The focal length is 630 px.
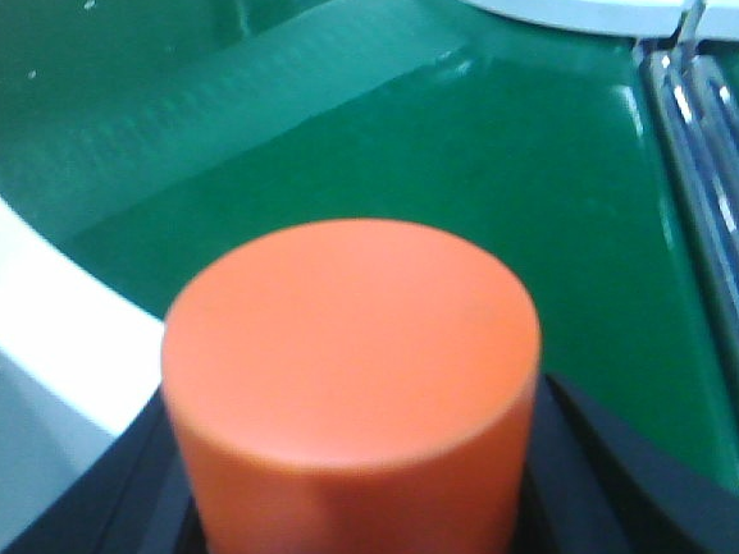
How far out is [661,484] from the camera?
7.7cm

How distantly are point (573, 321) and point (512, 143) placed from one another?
0.181 meters

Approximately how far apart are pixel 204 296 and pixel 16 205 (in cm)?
45.1

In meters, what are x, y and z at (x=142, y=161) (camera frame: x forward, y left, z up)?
(0.499, 0.180, 0.092)

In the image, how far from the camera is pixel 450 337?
77 mm

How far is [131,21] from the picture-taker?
64.9 cm

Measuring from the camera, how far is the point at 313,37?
24.71 inches

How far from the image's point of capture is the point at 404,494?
0.226 feet

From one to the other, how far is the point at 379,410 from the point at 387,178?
42.7cm

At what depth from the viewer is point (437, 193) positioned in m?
0.474

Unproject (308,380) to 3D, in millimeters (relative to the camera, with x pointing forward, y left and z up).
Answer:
(72, 7, -12)

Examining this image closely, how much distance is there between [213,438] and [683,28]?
0.669 meters

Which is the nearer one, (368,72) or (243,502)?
(243,502)

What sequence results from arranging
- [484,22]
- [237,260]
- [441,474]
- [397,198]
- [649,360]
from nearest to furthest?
[441,474] < [237,260] < [649,360] < [397,198] < [484,22]

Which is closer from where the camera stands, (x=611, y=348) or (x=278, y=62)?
(x=611, y=348)

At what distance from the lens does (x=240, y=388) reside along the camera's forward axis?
7.2cm

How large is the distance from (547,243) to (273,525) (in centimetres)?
39.5

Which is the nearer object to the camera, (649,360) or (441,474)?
(441,474)

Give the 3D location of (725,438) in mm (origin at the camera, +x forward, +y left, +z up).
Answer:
(352, -192, -87)

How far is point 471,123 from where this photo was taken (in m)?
0.534

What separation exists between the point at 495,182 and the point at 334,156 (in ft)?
0.418

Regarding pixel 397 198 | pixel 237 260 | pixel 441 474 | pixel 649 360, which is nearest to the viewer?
pixel 441 474

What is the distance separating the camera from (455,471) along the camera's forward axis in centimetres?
7.0
